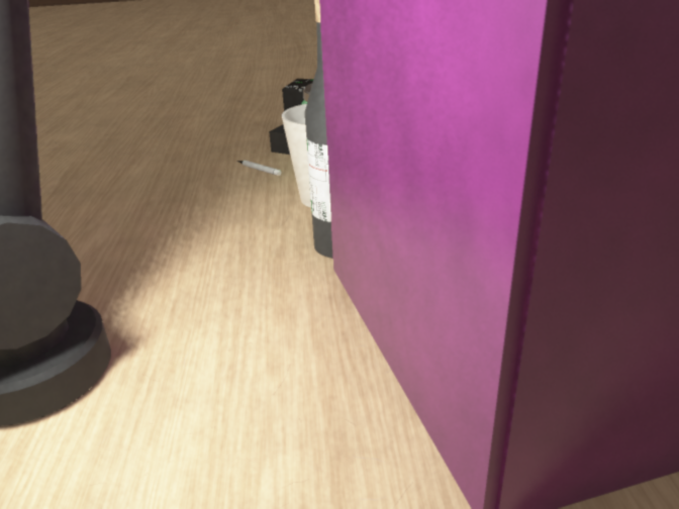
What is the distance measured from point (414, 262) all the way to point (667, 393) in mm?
144

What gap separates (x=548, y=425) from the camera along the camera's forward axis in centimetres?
28.1

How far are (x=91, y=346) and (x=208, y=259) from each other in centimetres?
18.4

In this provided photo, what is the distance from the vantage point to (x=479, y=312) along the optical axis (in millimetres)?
268

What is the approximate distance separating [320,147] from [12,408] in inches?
12.23

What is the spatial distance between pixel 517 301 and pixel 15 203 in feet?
0.983

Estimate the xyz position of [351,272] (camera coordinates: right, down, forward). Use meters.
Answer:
(0.010, 0.015, 0.485)

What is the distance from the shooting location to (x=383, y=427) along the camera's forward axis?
374 millimetres

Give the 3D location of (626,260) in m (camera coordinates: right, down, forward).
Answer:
(0.119, 0.002, 0.243)

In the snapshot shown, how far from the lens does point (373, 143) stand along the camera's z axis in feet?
1.215

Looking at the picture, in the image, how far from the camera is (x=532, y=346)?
0.825 feet

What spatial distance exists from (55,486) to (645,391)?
33.3 cm

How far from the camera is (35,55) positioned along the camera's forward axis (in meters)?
1.669

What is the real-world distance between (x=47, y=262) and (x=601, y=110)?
1.062ft

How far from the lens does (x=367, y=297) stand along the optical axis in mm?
450

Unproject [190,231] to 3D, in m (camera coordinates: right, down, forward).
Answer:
(-0.163, -0.025, 0.629)

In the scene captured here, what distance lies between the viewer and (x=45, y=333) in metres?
0.378

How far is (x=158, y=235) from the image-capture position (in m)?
0.624
